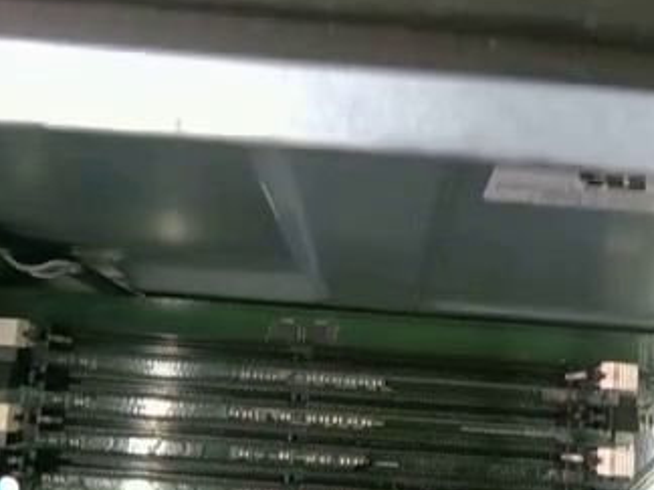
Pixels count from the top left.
From where this photo was taken, how far away is pixel (x=400, y=432)? Use inches.
7.9
Answer this for the image: pixel (x=5, y=339) closer to the camera than pixel (x=235, y=236)? True or false?
false
Pixel (x=144, y=95) or pixel (x=206, y=432), farther from camera?
pixel (x=206, y=432)
Does the gap between the lens and pixel (x=568, y=349) exceed 5 in? True or false?
true
